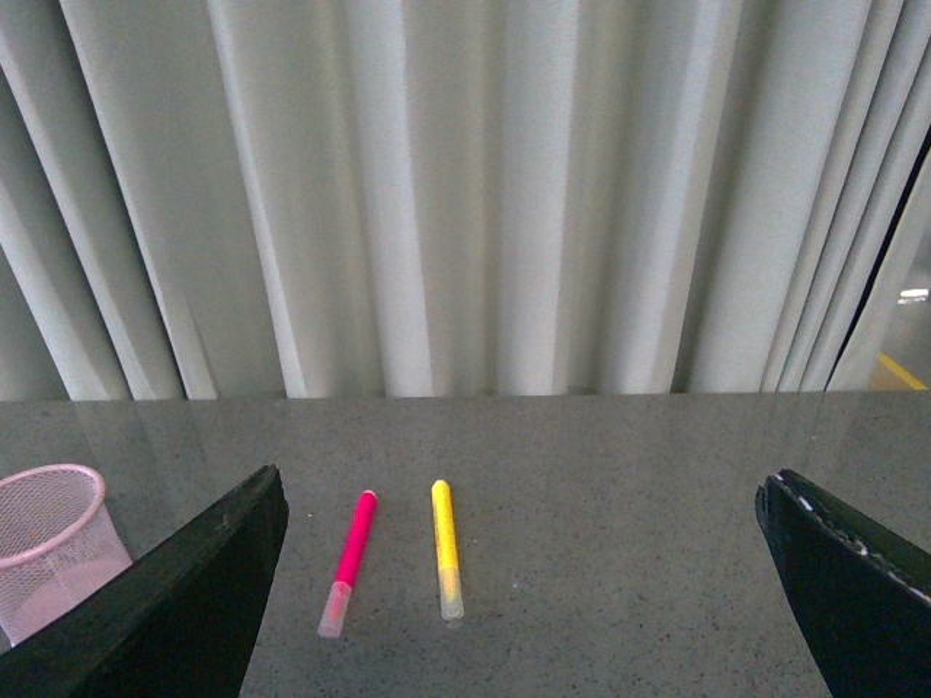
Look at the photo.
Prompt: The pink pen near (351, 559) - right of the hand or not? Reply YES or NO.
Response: NO.

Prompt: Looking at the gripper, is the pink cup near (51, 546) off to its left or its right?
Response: Left.

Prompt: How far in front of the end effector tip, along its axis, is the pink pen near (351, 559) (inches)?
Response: 9.1 in.

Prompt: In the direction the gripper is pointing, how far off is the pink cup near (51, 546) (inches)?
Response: 6.4 in.

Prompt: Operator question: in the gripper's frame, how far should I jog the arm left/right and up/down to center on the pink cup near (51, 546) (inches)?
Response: Left by 10.0 in, down by 7.8 in.

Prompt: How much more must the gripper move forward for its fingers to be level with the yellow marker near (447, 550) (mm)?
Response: 238 mm.

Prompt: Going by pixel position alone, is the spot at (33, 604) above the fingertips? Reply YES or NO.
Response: NO.

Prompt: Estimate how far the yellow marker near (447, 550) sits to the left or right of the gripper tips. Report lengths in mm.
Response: Left by 23 mm.

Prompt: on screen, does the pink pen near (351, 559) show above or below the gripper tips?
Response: Below.

